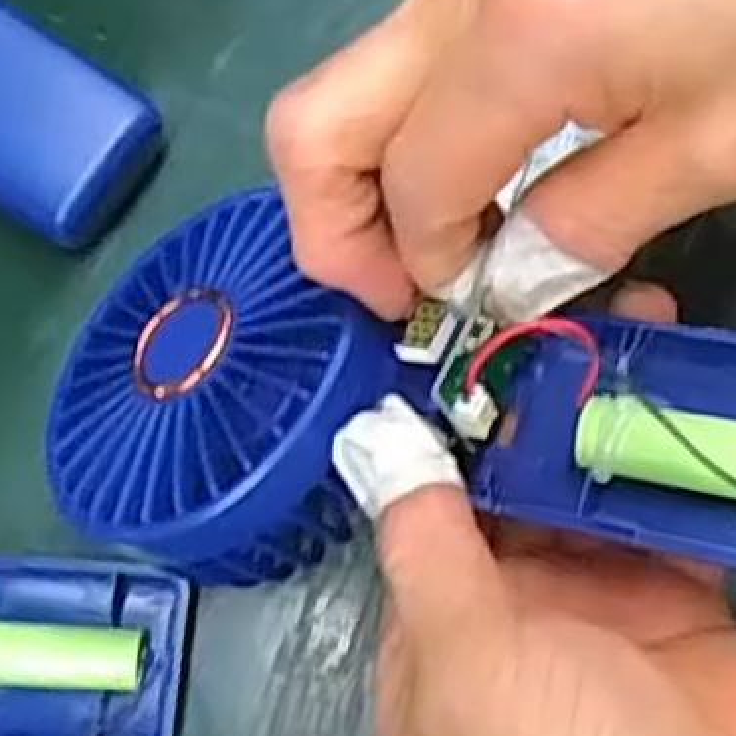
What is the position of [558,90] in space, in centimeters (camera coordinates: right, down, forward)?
(3.1, -4.5, 19.7)

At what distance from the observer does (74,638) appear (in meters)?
0.301

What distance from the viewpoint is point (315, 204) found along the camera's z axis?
0.226 m

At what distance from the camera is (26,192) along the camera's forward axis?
313 mm

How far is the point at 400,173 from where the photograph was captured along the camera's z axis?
8.37 inches

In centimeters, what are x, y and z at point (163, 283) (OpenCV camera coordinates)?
(-4.8, -2.0, 29.6)

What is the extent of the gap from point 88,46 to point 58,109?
0.092 ft

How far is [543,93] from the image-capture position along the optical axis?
7.76 inches

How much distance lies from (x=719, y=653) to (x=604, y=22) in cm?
11.6

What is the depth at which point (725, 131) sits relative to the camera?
20.3 centimetres

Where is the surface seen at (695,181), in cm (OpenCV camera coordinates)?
(5.7, -3.2, 20.9)

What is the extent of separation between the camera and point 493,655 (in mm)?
200

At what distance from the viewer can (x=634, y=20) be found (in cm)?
19.1

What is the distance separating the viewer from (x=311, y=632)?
0.315 metres
